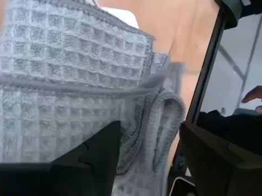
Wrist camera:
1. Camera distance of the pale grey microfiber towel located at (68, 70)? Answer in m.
It's roughly 0.091 m from the lens.
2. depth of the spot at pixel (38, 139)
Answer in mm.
About 84 mm from the camera.
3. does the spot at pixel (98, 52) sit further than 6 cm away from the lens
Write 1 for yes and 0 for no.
1
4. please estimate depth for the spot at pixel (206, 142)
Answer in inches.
The depth is 2.9 in.
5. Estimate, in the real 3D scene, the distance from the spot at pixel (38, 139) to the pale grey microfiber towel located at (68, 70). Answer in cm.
Around 3.6 cm.
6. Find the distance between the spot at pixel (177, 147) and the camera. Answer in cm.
19.5 cm.
